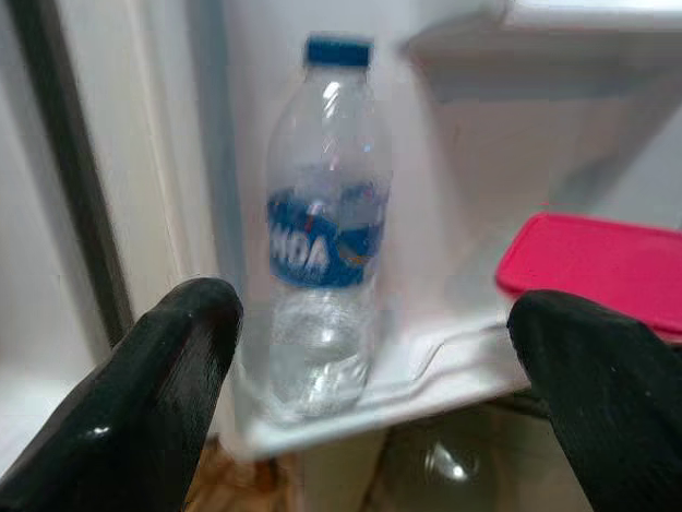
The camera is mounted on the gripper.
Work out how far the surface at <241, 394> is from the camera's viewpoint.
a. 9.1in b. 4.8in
a

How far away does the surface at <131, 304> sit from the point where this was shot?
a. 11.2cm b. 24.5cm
b

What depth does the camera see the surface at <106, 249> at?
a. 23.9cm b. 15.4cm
a

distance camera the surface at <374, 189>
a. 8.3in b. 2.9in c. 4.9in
a

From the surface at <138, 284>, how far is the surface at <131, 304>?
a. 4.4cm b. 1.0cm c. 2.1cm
c

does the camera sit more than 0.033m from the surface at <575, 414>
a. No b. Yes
b

